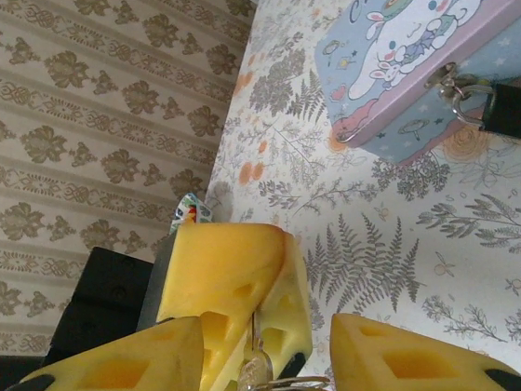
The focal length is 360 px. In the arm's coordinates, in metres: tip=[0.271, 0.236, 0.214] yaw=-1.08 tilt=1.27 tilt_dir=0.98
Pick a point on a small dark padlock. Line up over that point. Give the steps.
Small dark padlock: at (511, 111)
Going straight down, the gripper lands: right of the picture
Error right in the picture ~ 0.030 m (measured parallel to the ground, though from here the point appears left of the landing spot)
Error up in the picture ~ 0.149 m
Picture right, in the arm's axes = (cos(yaw), sin(yaw)) = (cos(-1.08), sin(-1.08)) = (0.471, -0.882)
Picture up, in the arm's axes = (-sin(yaw), cos(yaw)) = (0.882, 0.471)
Move = error right * picture right + error up * picture up = 0.030 * (0.471, -0.882) + 0.149 * (0.882, 0.471) = (0.146, 0.044) m
Goal = tip + move = (0.271, 0.236) + (0.146, 0.044) = (0.417, 0.280) m
Distance to move = sqrt(0.146**2 + 0.044**2) = 0.152 m
Lined up before the move (within 0.02 m)? 0.152 >= 0.02, so no
